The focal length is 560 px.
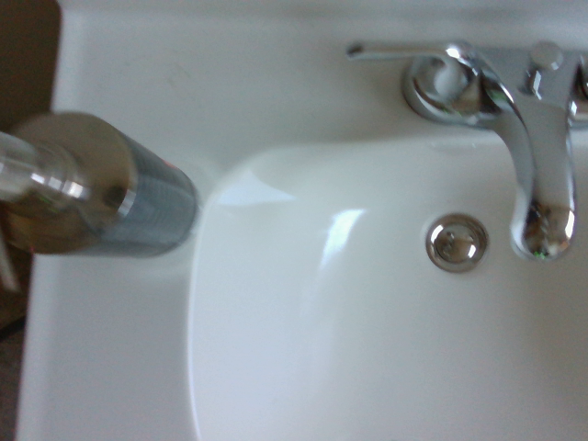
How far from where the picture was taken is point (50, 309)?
36.8cm

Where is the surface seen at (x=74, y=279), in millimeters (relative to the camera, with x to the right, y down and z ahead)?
(-144, 42, 367)

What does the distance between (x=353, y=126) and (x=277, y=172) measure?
0.06m

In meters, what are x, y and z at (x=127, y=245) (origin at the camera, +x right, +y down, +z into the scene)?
(-0.081, 0.015, 0.269)

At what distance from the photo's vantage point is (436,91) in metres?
0.35

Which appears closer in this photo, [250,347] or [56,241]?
[56,241]

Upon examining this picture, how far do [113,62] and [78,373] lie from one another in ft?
0.68

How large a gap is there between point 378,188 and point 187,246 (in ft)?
0.44

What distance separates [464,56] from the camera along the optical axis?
320 millimetres

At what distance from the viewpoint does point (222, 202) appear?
37.0 centimetres

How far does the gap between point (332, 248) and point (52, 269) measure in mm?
184

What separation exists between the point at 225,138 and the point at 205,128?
0.01 m

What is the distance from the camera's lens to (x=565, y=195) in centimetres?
30.3

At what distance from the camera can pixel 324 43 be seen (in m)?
0.37

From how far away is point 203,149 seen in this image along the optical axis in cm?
37.0

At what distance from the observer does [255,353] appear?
366 millimetres

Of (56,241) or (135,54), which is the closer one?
(56,241)

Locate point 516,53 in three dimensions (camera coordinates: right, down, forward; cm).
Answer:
(13.6, -10.0, 34.6)

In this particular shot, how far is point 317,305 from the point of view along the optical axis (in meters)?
0.38

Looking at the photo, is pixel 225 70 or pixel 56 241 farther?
pixel 225 70

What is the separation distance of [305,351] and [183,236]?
0.366 feet
